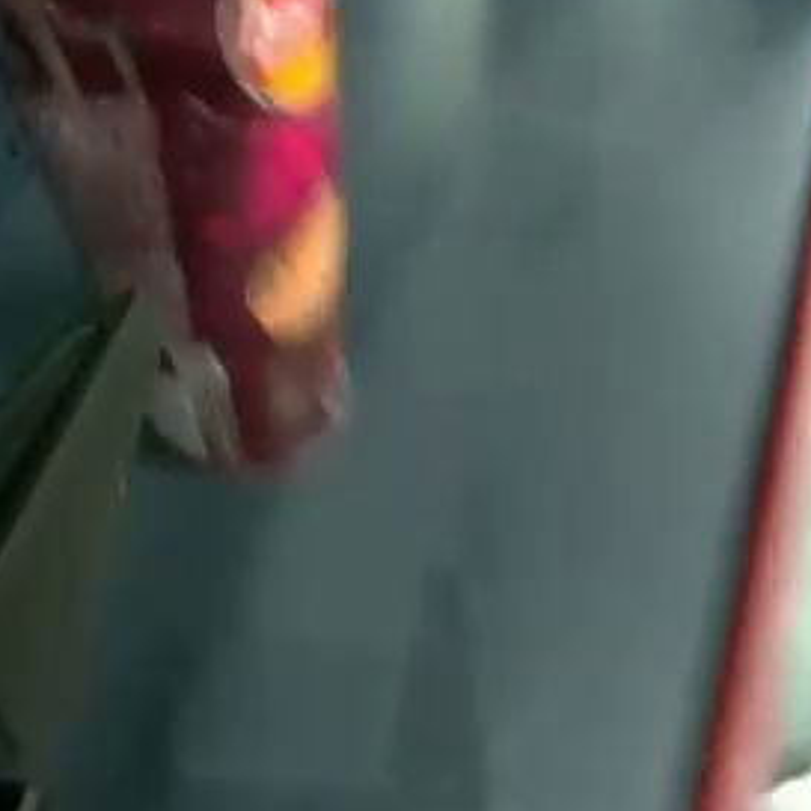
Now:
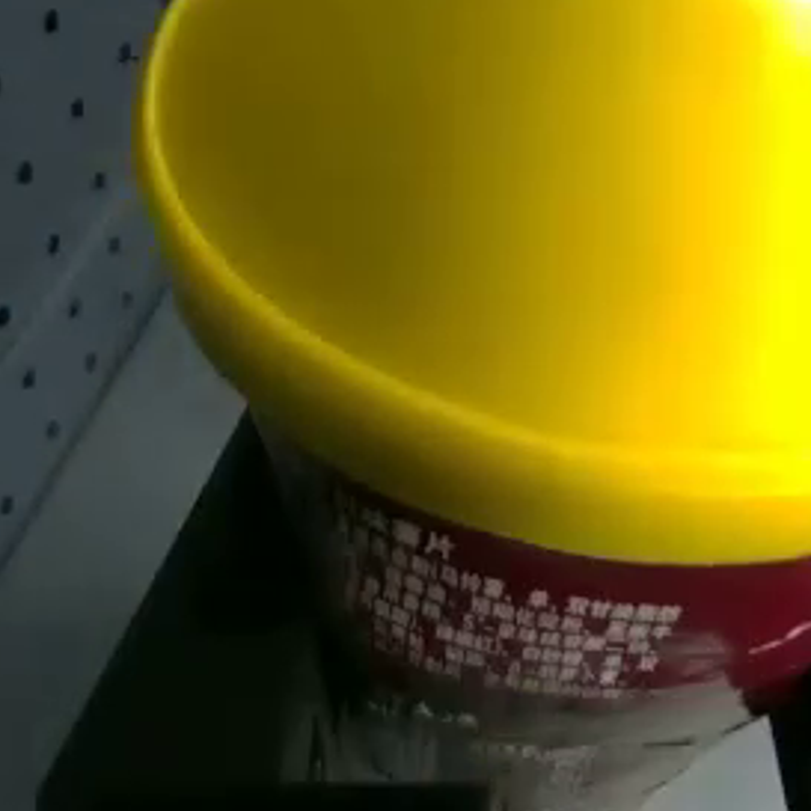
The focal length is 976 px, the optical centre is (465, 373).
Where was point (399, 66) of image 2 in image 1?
out of view
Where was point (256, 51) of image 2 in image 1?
out of view
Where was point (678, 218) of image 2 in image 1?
out of view
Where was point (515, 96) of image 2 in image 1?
out of view
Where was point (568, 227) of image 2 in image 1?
out of view
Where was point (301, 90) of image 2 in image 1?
out of view
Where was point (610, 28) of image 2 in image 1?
out of view
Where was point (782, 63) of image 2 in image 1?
out of view
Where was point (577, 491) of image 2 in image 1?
out of view
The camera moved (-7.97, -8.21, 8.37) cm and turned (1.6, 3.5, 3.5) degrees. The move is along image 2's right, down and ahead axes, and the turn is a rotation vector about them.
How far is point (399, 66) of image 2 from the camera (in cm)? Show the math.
Match in image 1: out of view, so can't triangulate
Estimated depth ~ 6.1 cm
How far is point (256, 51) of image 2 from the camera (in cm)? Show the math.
Match in image 1: out of view, so can't triangulate
Estimated depth ~ 6.2 cm
